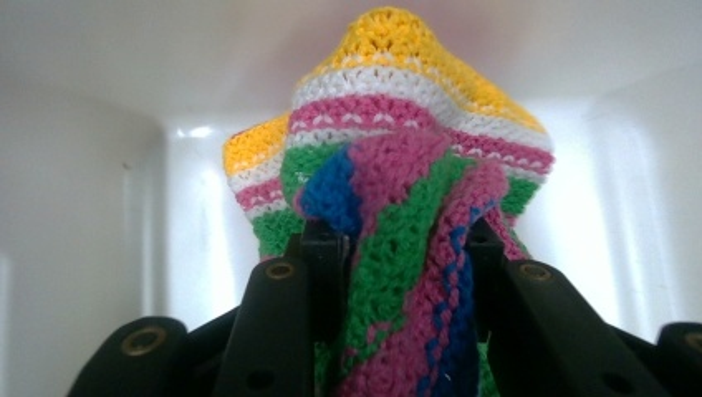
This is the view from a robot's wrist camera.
### Between pixel x=95, y=280 and pixel x=214, y=174, what's closest to the camera?
pixel x=95, y=280

### the depth at pixel x=538, y=78?
16.2 centimeters

### Estimate the camera's range to the cloth located at x=398, y=100.
8.2 centimeters

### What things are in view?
A striped knitted cloth, a white container and black gripper fingers

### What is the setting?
Inside a white bin or tub

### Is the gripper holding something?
Yes, it is

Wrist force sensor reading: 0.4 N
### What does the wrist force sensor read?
0.4 N

